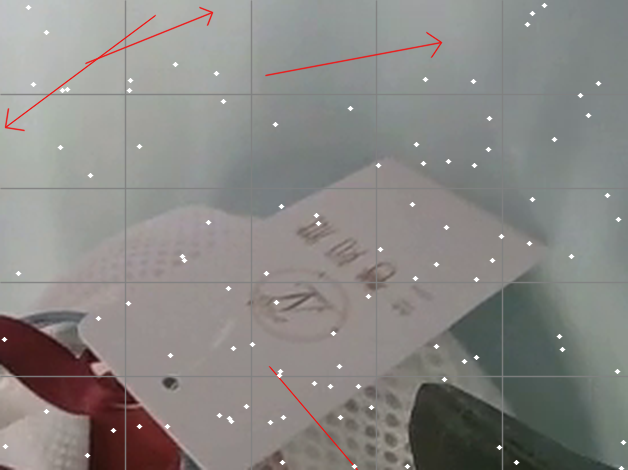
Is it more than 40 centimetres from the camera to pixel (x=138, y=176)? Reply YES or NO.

NO

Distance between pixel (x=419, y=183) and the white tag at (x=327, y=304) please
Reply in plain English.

A string stretched from pixel (x=419, y=183) to the white tag at (x=327, y=304) would measure 5.2 centimetres.

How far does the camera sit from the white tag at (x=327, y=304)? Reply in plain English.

The distance between the camera and the white tag at (x=327, y=304) comes out to 18.2 centimetres.

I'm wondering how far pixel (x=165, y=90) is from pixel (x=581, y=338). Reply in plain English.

The distance of pixel (x=581, y=338) from pixel (x=165, y=90) is about 15.0 centimetres.

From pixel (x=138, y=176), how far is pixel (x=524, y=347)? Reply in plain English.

The 3D distance between pixel (x=138, y=176) and pixel (x=524, y=347) comes to 15.2 centimetres.

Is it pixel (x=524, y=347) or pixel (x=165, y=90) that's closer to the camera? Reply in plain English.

From the camera's viewpoint, the closer of pixel (x=524, y=347) and pixel (x=165, y=90) is pixel (x=524, y=347).

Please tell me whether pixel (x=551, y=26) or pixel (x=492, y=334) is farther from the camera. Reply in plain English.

Of the pair pixel (x=551, y=26) and pixel (x=492, y=334), the one farther out is pixel (x=492, y=334).

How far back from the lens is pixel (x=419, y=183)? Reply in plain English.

The distance between the lens and pixel (x=419, y=183) is 22.2 centimetres.

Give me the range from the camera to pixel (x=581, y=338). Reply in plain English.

The distance between the camera and pixel (x=581, y=338) comes out to 21.0 centimetres.

